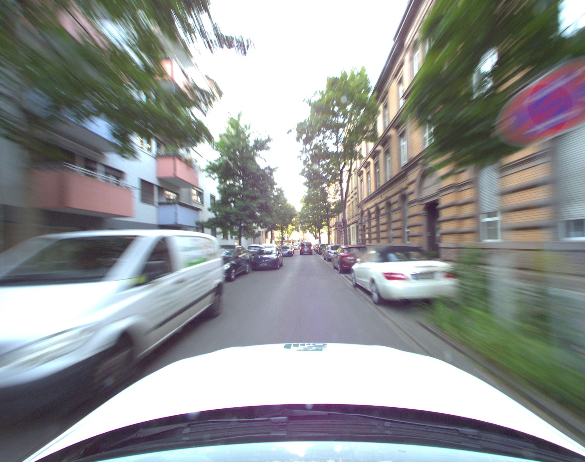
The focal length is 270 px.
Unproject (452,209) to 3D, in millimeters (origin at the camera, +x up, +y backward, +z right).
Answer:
(873, -11116, 6828)

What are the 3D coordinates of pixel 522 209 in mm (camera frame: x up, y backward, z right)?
(620, -7732, 6898)

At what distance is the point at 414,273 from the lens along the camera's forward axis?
223 inches

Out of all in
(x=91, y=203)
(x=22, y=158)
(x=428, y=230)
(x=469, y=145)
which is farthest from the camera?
(x=428, y=230)

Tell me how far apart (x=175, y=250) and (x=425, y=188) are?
44.5 ft

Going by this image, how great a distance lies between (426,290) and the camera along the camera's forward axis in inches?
218

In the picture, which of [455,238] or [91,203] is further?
[455,238]

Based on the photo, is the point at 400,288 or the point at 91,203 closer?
the point at 400,288

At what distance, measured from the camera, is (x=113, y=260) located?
432 cm

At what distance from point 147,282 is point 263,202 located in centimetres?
1419

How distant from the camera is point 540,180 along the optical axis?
7.05 metres

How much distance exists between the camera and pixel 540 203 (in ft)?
23.1

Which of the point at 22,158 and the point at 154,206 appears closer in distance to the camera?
the point at 22,158

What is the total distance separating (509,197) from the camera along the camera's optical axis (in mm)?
8244

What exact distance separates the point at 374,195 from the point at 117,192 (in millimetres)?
20065

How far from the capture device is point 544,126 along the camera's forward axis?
2430 mm

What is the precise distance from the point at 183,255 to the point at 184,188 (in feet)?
50.3

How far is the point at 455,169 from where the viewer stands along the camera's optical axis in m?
3.89

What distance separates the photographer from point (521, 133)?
2.55m

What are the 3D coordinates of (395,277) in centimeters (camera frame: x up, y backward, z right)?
(-101, -576, 229)

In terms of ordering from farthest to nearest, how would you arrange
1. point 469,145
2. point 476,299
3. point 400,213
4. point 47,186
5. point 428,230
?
point 400,213, point 428,230, point 47,186, point 476,299, point 469,145

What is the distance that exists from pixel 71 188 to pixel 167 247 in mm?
6539

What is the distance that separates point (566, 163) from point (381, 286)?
5927 mm
